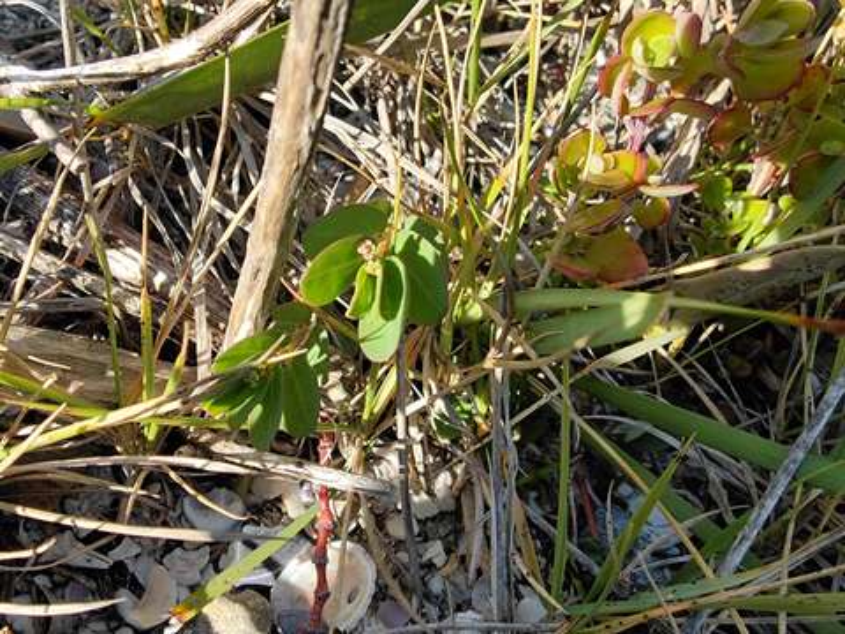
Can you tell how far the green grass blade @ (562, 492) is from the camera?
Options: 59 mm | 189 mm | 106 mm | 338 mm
338 mm
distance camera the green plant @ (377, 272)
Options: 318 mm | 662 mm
318 mm
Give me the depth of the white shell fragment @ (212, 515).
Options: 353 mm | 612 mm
353 mm
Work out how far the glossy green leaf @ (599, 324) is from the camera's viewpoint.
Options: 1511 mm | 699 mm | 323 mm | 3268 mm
323 mm
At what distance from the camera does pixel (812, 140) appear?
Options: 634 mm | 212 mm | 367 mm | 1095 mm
367 mm
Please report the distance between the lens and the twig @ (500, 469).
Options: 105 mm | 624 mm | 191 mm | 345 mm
345 mm
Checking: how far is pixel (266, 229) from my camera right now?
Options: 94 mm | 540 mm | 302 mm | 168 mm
302 mm
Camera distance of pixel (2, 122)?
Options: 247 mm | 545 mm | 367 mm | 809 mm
367 mm
